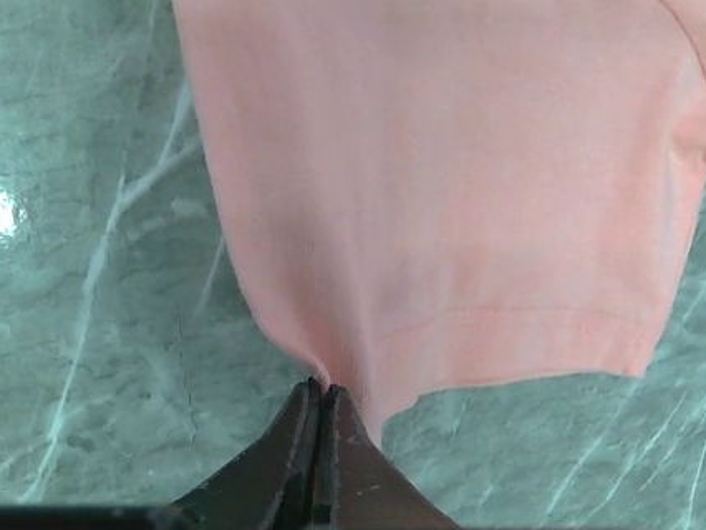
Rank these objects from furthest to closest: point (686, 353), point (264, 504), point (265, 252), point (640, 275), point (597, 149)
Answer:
point (686, 353)
point (640, 275)
point (597, 149)
point (265, 252)
point (264, 504)

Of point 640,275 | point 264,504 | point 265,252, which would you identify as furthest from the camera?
point 640,275

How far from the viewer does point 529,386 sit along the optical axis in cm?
23.8

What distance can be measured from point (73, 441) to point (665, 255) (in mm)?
206

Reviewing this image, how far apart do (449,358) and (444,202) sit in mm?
55

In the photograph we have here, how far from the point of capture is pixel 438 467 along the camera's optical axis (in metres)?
0.239

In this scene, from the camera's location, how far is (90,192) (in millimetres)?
166

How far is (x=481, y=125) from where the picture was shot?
19.4 centimetres

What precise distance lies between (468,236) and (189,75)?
0.095 metres

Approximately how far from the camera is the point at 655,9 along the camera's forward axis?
19.6cm

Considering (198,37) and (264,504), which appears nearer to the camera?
(264,504)

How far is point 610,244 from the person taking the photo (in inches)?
8.74

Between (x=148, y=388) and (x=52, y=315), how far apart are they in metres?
0.035

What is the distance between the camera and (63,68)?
15.5cm

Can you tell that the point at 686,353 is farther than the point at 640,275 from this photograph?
Yes

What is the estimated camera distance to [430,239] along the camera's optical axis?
7.97 inches

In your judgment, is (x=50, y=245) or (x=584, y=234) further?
(x=584, y=234)

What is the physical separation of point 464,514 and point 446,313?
0.094 metres

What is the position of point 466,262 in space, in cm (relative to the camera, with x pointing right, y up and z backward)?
(3.6, 0.1, -20.9)

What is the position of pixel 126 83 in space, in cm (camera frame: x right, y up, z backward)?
(-5.5, 4.4, -16.0)

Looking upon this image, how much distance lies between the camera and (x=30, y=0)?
148mm

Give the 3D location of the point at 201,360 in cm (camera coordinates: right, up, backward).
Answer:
(-4.5, -2.9, -19.2)

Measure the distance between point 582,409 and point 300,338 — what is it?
131mm
